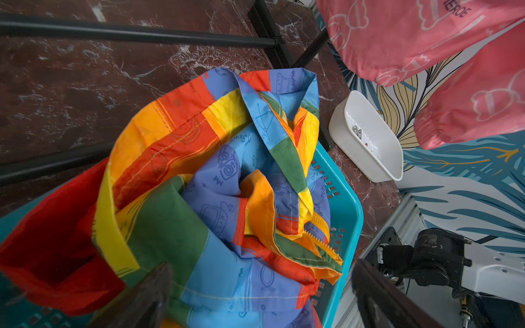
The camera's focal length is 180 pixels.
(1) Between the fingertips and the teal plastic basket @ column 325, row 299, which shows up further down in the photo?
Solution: the teal plastic basket @ column 325, row 299
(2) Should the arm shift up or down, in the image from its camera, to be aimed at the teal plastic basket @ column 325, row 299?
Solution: down
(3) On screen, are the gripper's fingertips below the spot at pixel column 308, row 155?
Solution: yes
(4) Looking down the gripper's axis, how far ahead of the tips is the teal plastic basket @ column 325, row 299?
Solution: 0.063m
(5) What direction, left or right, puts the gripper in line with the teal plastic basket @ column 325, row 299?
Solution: right
